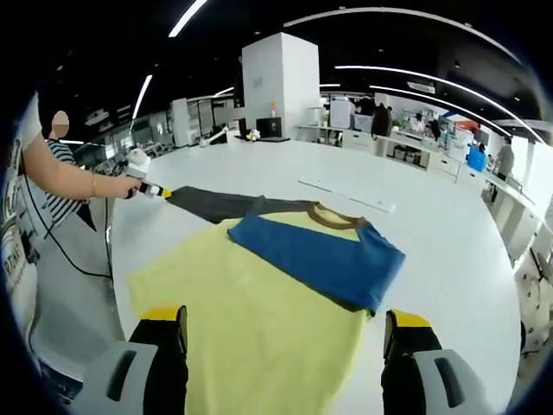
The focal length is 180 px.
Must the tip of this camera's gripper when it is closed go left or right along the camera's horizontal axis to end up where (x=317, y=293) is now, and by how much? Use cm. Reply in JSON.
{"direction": "right", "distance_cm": 3.6}

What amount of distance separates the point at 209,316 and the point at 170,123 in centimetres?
643.4

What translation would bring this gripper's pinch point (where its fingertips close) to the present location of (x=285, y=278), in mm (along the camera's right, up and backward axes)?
(-8, -23, -132)

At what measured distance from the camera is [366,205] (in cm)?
43.2

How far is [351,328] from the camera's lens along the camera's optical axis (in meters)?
0.187

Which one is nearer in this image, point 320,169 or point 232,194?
point 232,194

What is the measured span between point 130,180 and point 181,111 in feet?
19.686

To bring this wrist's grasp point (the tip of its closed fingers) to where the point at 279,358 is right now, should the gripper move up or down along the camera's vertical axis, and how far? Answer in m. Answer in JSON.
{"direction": "down", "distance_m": 0.092}

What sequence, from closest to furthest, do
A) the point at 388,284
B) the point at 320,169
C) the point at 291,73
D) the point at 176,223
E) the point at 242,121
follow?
the point at 388,284, the point at 176,223, the point at 320,169, the point at 291,73, the point at 242,121

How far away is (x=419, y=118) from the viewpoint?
12.412 feet

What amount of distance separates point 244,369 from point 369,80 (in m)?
7.178

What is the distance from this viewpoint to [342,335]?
0.181 meters

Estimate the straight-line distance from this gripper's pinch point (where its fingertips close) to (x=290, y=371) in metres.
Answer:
0.104

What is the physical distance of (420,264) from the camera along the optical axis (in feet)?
0.842

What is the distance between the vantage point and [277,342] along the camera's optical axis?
0.180m

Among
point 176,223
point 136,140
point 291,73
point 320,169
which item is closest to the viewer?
point 176,223

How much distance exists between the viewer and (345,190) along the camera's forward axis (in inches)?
19.75

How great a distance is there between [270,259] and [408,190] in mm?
524

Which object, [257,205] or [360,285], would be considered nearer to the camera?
[360,285]

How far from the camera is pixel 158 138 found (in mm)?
4387

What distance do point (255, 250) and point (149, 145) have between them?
5777 mm

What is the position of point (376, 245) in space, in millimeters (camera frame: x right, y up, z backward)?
(168, -36, -300)

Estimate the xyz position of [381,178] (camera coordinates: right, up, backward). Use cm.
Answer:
(36.3, 17.2, -59.3)

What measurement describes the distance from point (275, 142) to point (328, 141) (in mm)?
1835

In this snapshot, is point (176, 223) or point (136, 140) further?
point (136, 140)

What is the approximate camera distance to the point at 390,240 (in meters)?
0.317

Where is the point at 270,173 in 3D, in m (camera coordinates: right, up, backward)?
(-0.048, 0.187, -0.642)
